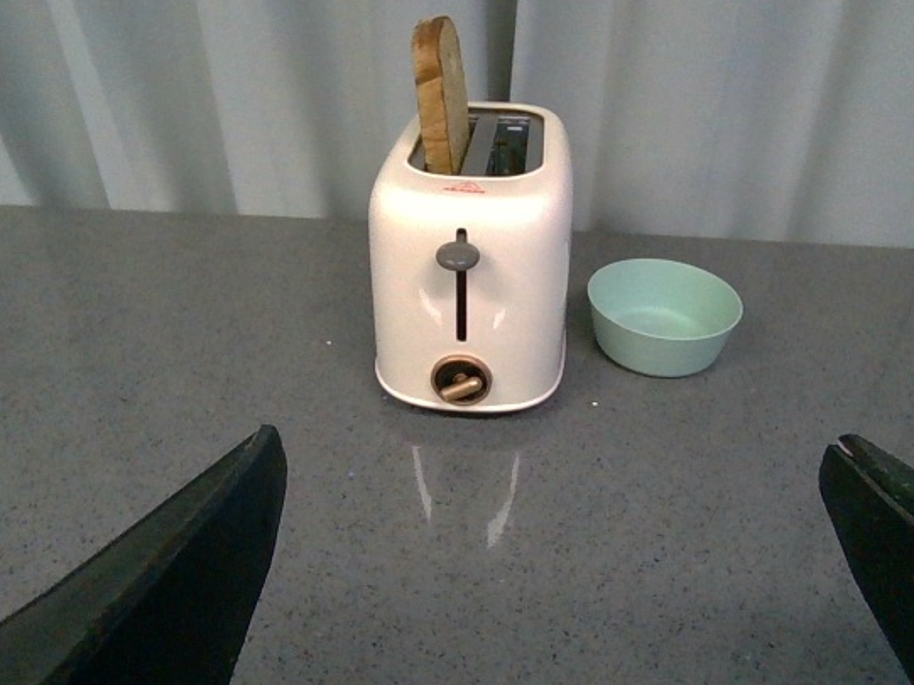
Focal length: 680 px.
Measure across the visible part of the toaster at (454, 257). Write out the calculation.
Real size ≈ 12.2 cm
Endpoints: (370, 257), (568, 257)
Apparent size = 568 − 370 = 198 px
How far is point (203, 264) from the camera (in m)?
0.66
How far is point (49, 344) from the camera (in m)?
0.54
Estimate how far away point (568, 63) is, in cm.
63.8
